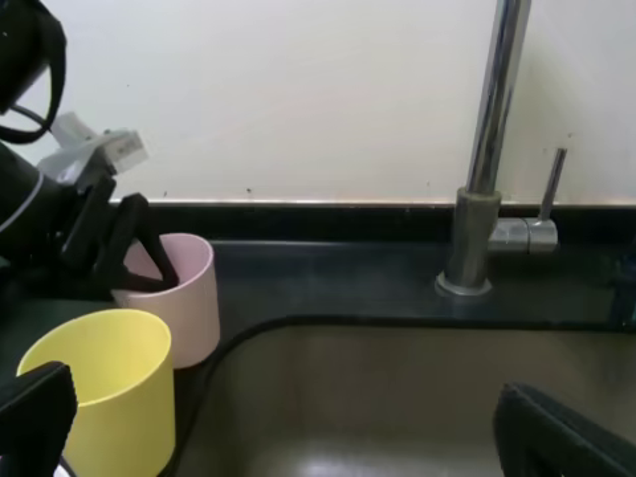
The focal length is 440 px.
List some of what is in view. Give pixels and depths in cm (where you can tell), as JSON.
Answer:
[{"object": "pink cup", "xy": [182, 298], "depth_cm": 29.1}, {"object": "faucet", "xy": [485, 159], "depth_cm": 37.5}, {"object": "yellow cup", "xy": [107, 386]}]

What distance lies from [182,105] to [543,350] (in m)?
0.42

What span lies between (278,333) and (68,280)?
0.595 ft

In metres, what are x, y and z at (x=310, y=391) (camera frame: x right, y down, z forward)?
(-0.007, 0.135, 0.381)

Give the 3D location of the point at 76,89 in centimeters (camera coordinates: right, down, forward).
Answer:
(-26.6, -16.4, 45.7)

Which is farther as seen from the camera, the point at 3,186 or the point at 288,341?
the point at 288,341

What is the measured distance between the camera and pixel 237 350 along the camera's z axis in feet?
1.15

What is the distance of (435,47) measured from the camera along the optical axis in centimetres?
43.7

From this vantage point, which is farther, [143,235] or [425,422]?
[425,422]

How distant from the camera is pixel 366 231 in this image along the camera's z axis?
1.637 ft

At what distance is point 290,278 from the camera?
17.43 inches

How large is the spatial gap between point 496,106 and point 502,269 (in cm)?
17.8

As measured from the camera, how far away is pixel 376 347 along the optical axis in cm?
38.7

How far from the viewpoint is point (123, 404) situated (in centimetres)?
20.1

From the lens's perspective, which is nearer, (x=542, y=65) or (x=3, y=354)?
(x=3, y=354)

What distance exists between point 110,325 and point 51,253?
2.19 inches

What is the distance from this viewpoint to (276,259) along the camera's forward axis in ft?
1.57

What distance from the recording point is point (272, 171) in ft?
1.61
